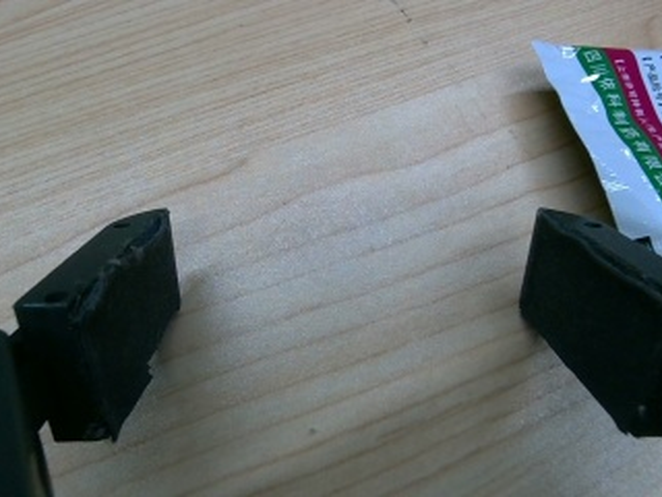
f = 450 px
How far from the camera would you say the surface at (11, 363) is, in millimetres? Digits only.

57

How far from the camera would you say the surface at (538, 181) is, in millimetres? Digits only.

117

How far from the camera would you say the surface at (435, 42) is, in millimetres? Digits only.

136

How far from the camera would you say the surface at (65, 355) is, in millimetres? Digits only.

61

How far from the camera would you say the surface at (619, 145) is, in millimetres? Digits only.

107

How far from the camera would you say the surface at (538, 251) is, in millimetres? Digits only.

85

